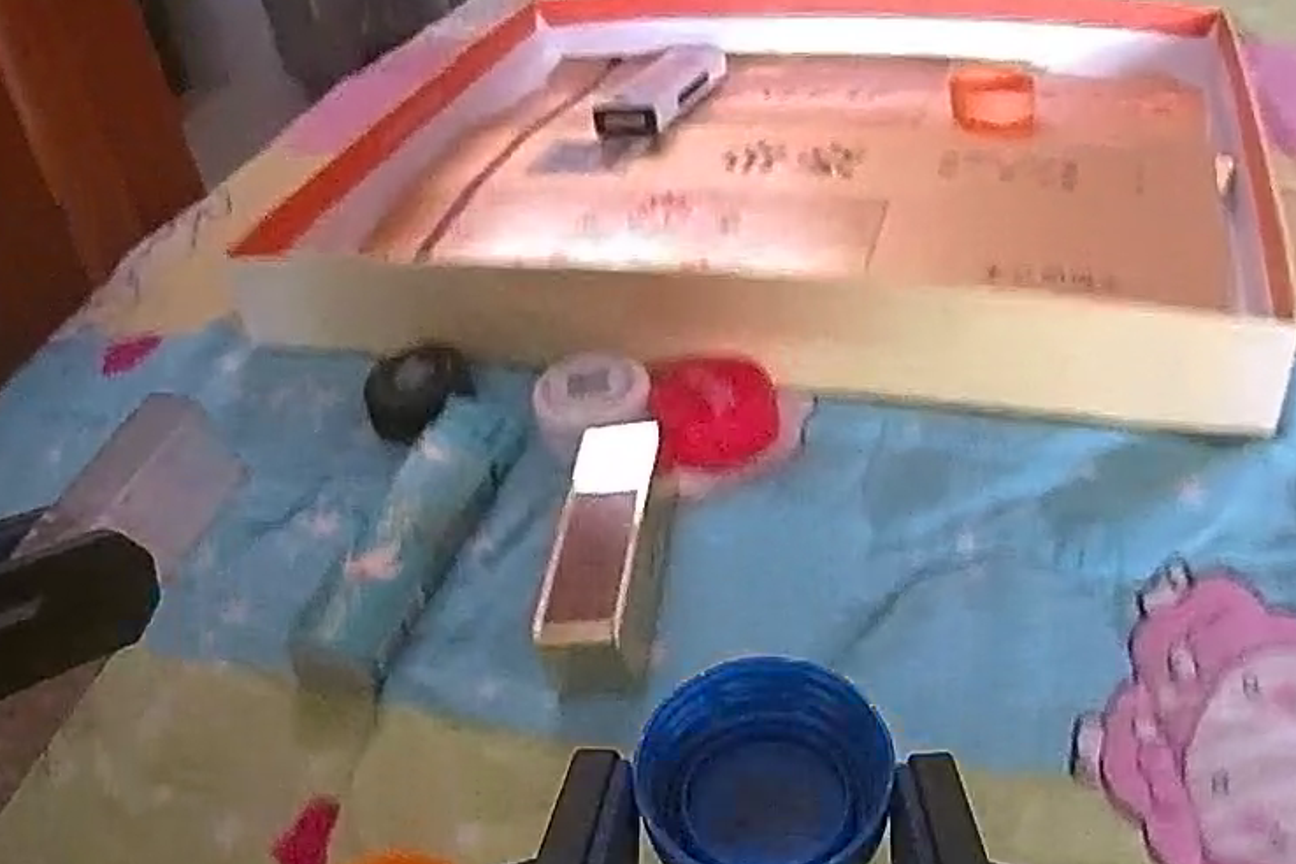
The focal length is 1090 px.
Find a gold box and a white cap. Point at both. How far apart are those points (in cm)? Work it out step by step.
Gold box: pixel (604, 557), depth ≈ 21.1 cm
White cap: pixel (592, 394), depth ≈ 25.8 cm
Offset across the image ≈ 3.8 cm
Depth offset = 25.8 − 21.1 = 4.7 cm
Total distance = √(offset across the image² + depth offset²) = √(3.8² + 4.7²) = 6.0 cm
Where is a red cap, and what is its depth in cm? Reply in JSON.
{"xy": [715, 411], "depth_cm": 24.9}
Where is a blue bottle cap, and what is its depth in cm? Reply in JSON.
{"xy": [763, 785], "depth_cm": 12.8}
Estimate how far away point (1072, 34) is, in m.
0.393
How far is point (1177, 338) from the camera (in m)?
0.226
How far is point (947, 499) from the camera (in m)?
0.235
